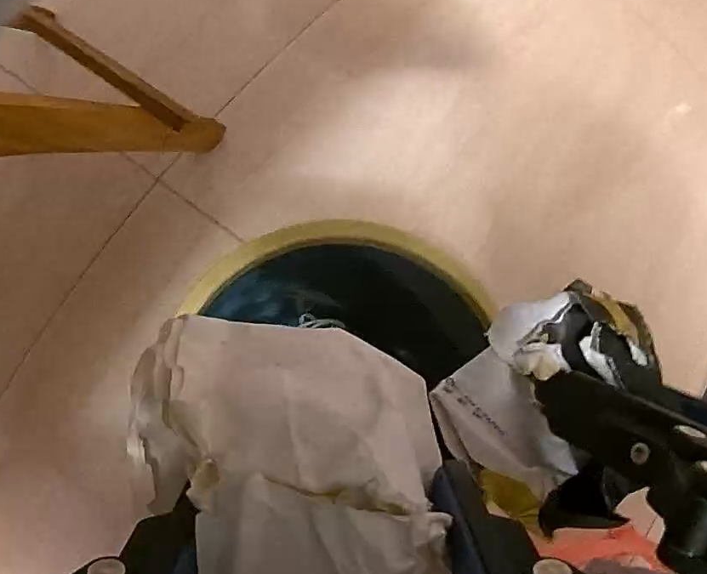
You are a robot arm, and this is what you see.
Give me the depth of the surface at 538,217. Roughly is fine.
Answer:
73 cm
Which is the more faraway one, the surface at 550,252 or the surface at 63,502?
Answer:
the surface at 550,252
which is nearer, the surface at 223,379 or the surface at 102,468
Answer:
the surface at 223,379
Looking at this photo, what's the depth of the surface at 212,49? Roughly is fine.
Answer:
72 cm
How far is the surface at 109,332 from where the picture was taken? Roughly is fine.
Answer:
62 cm
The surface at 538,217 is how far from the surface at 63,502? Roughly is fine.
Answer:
77 cm
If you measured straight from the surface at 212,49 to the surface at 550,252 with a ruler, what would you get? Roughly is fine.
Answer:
59 cm
